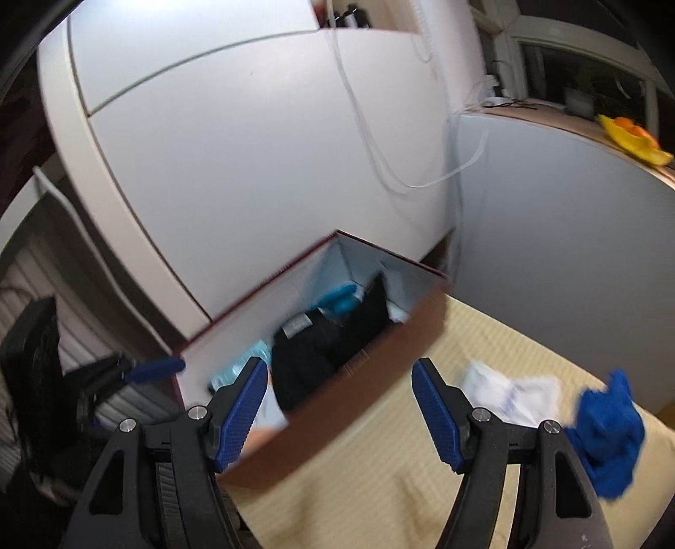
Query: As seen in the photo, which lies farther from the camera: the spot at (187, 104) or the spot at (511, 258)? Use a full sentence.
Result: Given the spot at (187, 104) and the spot at (511, 258), the farther one from the lens is the spot at (511, 258).
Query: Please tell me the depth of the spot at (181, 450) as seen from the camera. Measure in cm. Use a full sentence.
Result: From the viewpoint of this photo, the spot at (181, 450) is 5.3 centimetres away.
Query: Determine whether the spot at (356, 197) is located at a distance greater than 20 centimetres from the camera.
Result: yes
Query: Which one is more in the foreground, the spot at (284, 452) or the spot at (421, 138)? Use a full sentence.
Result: Comparing the spot at (284, 452) and the spot at (421, 138), the smaller distance from the camera belongs to the spot at (284, 452).
